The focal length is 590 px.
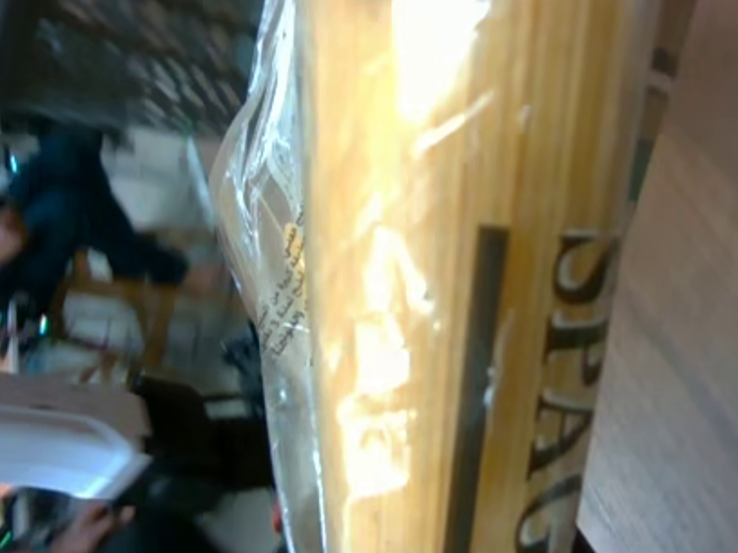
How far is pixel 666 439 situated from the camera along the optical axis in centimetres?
29.3

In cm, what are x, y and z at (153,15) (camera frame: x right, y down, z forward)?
(-14.5, -17.7, 41.5)

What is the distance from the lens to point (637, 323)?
31.4 cm

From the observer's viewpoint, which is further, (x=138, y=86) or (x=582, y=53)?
(x=138, y=86)

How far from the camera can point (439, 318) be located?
60 mm

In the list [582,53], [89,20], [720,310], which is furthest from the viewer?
[89,20]

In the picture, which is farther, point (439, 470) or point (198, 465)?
point (198, 465)

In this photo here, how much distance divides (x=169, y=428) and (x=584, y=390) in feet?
1.304

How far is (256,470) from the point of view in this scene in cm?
46.6

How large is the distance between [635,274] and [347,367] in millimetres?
295

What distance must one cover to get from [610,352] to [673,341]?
3.8 centimetres

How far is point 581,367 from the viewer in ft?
0.209

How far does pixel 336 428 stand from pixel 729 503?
11.06 inches

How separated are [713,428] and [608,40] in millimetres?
286

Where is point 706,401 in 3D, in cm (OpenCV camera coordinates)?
(17.1, 6.3, 28.0)

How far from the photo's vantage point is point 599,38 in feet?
0.170

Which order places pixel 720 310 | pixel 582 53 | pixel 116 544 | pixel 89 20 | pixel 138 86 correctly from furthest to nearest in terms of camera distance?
pixel 116 544 → pixel 138 86 → pixel 89 20 → pixel 720 310 → pixel 582 53

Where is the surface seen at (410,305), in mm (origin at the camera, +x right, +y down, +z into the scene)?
(4, 3, 61)

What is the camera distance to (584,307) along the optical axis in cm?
6.1

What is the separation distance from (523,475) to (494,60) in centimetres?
4.4

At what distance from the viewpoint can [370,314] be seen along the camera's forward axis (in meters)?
0.063

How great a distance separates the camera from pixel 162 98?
1.491ft

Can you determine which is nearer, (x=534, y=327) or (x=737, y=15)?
(x=534, y=327)
